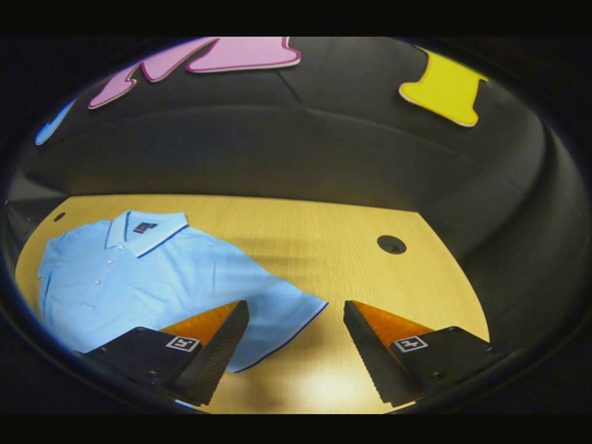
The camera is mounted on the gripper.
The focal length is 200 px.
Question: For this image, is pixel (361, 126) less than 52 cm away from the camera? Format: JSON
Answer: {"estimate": true}

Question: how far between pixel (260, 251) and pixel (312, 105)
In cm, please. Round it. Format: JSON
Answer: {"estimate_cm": 26}

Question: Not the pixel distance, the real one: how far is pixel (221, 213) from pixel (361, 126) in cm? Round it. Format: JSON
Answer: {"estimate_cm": 30}

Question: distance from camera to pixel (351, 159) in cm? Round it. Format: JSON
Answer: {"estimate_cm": 35}

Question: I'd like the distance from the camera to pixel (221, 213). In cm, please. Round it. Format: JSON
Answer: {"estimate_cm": 35}

